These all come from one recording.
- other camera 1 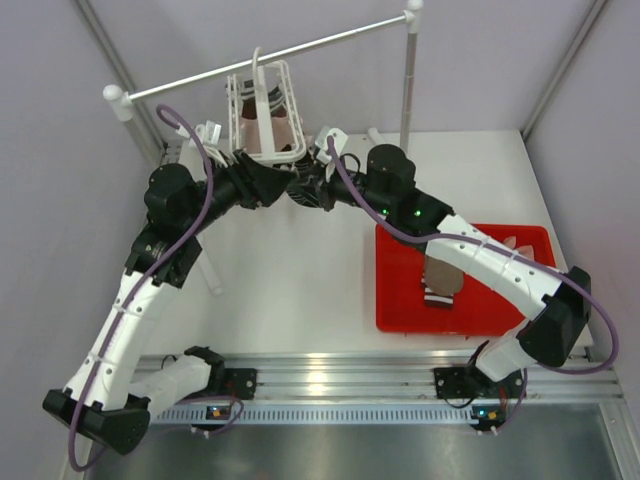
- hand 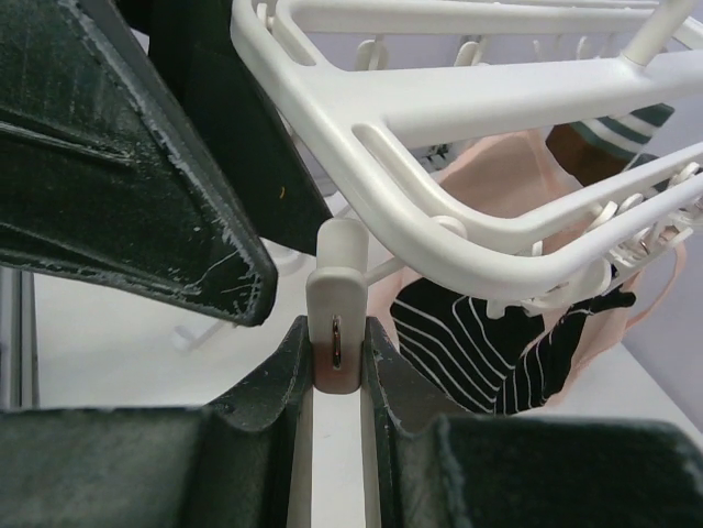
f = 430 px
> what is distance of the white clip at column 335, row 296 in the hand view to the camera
about 10.7 cm
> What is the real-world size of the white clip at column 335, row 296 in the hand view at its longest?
about 4.9 cm
